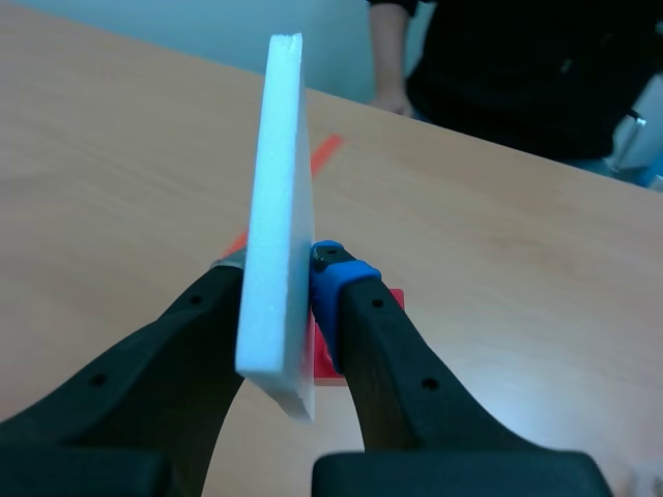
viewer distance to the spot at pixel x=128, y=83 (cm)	59.0
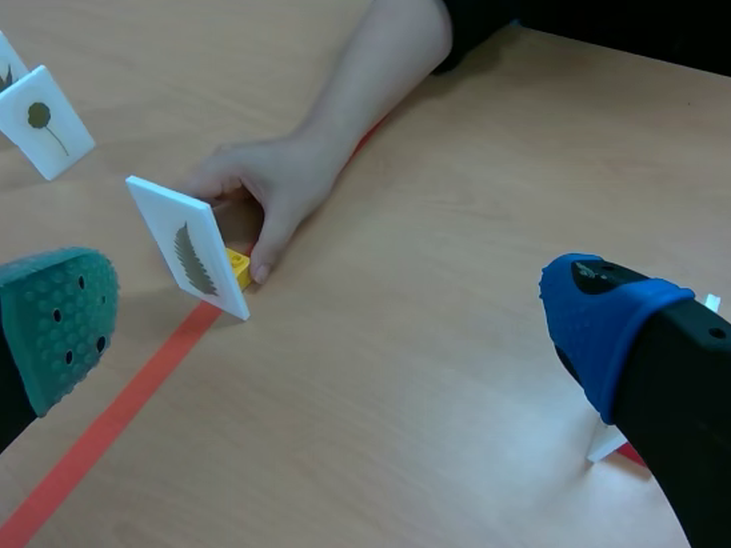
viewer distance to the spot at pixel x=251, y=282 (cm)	41.1
